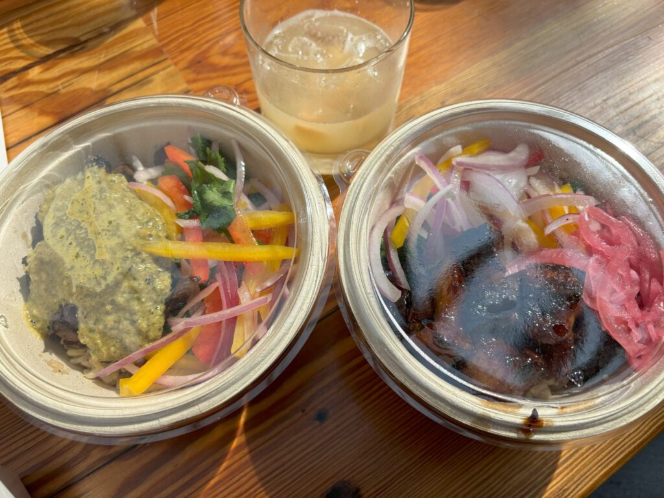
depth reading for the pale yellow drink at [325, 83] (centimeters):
39.0
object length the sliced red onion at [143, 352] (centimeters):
5.4
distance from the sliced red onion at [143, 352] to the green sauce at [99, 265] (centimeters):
4.6
